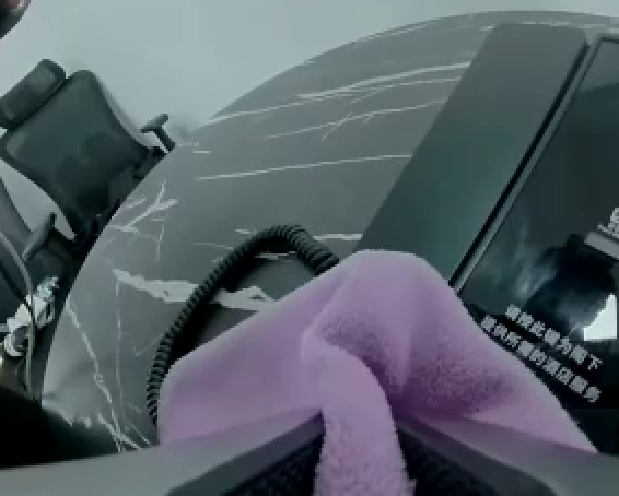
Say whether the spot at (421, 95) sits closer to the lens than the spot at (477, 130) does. no
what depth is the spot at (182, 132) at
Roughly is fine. 135 centimeters
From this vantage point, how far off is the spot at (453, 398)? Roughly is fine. 9 centimeters
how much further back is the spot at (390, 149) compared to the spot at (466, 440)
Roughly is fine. 20 centimeters
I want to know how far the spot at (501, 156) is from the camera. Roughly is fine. 11 centimeters
